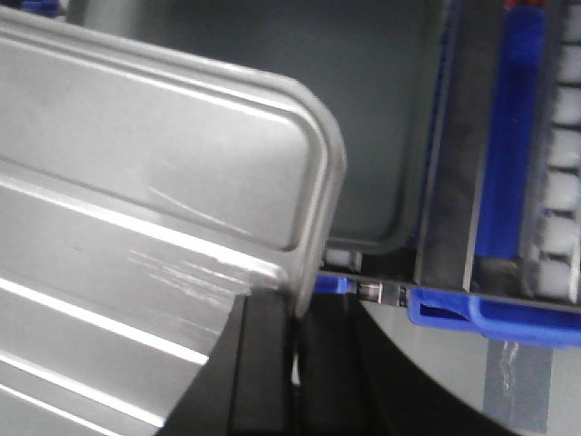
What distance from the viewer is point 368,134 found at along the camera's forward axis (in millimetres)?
349

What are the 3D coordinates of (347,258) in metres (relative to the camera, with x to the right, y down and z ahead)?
(0.043, 0.042, 0.341)

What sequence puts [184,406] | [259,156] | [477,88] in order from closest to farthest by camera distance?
1. [184,406]
2. [259,156]
3. [477,88]

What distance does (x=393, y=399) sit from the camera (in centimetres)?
7.0

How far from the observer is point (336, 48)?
36.8 centimetres

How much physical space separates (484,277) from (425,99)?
138 mm

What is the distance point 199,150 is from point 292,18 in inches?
11.55

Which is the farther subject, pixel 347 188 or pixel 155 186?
pixel 347 188

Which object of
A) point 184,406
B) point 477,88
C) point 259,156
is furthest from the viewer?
point 477,88

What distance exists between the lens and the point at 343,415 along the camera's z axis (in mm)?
73

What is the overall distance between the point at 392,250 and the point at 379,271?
2.2 cm

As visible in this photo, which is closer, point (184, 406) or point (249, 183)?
point (184, 406)

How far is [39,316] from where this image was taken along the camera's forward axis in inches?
5.90

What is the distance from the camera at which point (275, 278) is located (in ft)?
0.40

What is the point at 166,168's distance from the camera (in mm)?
129

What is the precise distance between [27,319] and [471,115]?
0.30m

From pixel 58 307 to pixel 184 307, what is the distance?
0.04 meters

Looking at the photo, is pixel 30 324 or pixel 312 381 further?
pixel 30 324

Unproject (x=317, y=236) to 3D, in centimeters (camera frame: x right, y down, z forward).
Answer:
(0.7, 0.9, 12.3)

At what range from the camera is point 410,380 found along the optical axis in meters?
0.08

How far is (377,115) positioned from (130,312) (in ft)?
0.86

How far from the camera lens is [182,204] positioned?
130mm

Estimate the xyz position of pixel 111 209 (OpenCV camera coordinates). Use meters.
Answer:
(-0.053, 0.002, 0.134)
